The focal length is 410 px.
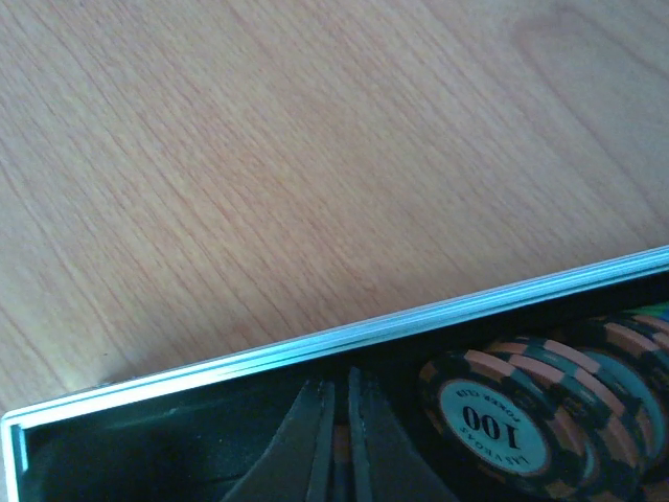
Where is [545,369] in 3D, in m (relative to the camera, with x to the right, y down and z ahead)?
(0.043, 0.024, 0.083)

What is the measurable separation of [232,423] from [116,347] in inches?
1.75

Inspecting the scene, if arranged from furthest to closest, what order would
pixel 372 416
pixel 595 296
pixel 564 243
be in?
pixel 564 243 > pixel 595 296 > pixel 372 416

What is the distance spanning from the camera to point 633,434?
0.077 metres

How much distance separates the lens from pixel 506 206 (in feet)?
0.410

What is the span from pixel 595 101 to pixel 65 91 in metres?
0.174

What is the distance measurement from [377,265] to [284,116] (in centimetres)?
5.7

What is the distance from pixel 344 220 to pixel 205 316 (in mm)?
52

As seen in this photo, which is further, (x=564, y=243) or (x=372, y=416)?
(x=564, y=243)

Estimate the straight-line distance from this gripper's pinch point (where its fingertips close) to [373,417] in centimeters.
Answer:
3.2

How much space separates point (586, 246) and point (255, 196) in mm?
103

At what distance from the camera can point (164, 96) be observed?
0.446 feet

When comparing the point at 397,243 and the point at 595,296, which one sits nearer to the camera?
the point at 595,296

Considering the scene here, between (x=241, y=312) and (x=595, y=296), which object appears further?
(x=241, y=312)

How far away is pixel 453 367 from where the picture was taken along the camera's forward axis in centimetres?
9.5

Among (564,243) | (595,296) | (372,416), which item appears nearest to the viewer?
(372,416)

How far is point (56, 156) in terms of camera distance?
0.135m

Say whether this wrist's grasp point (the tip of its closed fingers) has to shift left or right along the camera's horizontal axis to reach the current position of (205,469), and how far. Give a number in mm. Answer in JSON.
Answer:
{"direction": "left", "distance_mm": 38}

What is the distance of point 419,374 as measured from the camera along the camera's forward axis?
0.341ft

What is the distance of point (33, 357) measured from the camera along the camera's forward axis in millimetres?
127

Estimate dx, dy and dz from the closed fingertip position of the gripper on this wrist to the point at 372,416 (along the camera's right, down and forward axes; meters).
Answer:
(0.005, -0.007, -0.030)

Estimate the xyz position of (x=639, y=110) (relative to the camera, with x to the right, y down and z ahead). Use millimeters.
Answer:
(95, -44, 126)

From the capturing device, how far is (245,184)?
5.14 inches

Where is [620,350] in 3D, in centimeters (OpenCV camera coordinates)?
(6.0, 2.1, 8.5)

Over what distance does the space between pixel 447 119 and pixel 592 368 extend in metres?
0.082

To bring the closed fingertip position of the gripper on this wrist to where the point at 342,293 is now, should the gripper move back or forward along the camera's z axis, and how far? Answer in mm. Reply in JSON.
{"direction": "forward", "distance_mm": 29}

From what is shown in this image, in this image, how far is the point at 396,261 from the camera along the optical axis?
0.125 meters
